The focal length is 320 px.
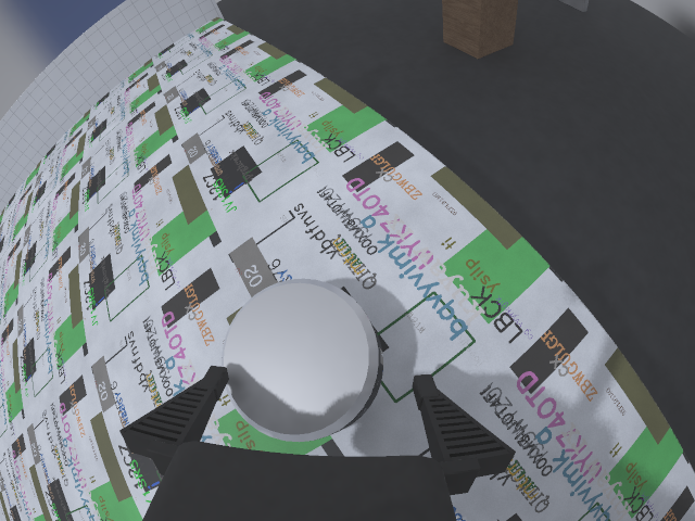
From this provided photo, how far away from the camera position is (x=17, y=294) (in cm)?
28.7

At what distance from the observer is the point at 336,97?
0.278 m

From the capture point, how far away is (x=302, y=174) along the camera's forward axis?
24.2 centimetres

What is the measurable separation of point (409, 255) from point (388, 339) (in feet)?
0.177

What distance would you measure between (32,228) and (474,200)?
24.76 inches

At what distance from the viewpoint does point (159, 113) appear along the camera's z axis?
0.354 m

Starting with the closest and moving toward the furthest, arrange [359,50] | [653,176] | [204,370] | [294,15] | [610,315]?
[204,370] → [610,315] → [653,176] → [359,50] → [294,15]

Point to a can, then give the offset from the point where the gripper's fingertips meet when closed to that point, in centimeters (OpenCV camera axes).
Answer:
[302, 360], offset (-0.8, -1.0, 0.0)

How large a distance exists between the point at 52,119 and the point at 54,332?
1.761 feet

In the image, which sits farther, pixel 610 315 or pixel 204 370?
pixel 610 315

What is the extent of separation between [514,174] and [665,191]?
761 millimetres

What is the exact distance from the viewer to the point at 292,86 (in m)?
0.302

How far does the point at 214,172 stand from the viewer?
268 mm

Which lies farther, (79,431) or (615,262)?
(615,262)

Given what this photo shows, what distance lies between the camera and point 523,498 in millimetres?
122

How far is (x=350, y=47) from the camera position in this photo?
1578 mm

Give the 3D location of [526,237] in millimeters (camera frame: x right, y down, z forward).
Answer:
(575, -75, 914)

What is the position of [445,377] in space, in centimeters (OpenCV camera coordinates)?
(5.4, 6.4, 16.2)
